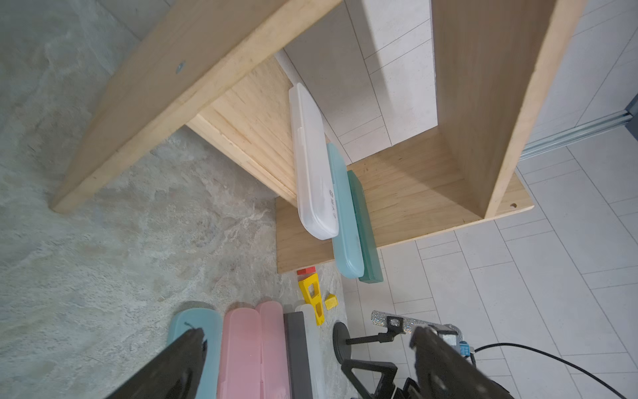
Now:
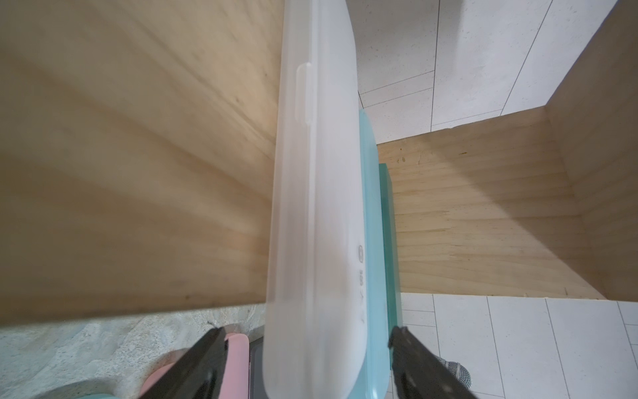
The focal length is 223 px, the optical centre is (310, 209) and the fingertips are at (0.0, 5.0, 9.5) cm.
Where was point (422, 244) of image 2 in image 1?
[385, 216]
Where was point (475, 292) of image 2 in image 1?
[418, 234]
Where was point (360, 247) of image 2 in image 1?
[330, 191]
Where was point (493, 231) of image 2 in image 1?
[422, 198]
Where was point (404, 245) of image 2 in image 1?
[374, 219]
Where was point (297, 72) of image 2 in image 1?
[297, 130]
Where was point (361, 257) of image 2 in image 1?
[331, 195]
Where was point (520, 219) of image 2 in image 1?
[435, 188]
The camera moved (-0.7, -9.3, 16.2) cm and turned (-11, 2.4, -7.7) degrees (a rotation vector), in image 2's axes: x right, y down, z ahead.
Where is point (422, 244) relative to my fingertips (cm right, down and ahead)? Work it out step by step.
In image 1: (385, 216)
Lens distortion: small
With the camera's turn undone = (385, 216) rotated by (11, -2.4, 7.7) degrees = (377, 183)
Shift in y = 183 - 244 = -61 px
Pixels from centre = 183 - 209 = -26 px
Depth = (focal length · move down - pixels from centre · move ahead) / shift = (223 · (-9.3) - (-26) · 16.2) / (-61) = (-2073.9 - (-421.2)) / (-61) = -1652.7 / (-61) = 27.1 cm
Right of the camera ≈ 13.7 cm
Down from the camera ≈ 4.0 cm
From the fingertips = (right, down, depth) - fingertips = (13.7, 4.0, 27.1) - (0.0, 5.0, 9.5) = (13.7, -1.0, 17.6) cm
Is that point where the fingertips would close? no
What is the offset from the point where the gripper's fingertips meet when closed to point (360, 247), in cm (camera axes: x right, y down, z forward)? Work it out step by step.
In image 1: (330, 191)
Lens distortion: small
With the camera's turn undone = (330, 191) rotated by (11, -2.4, 7.7) degrees = (326, 149)
Shift in y = 149 - 247 = -98 px
Pixels from centre = 149 - 209 = -60 px
Depth = (focal length · move down - pixels from centre · move ahead) / shift = (223 · (-9.3) - (-60) · 16.2) / (-98) = (-2073.9 - (-972)) / (-98) = -1101.9 / (-98) = 11.2 cm
Right of the camera = (x - centre x) · depth / focal length = (360 - 310) · 11.2 / 223 = 2.5 cm
Down from the camera = (y - centre y) · depth / focal length = (247 - 209) · 11.2 / 223 = 1.9 cm
From the fingertips = (right, down, depth) - fingertips = (2.5, 1.9, 11.2) - (0.0, 5.0, 9.5) = (2.5, -3.1, 1.7) cm
Is that point where the fingertips would close? no
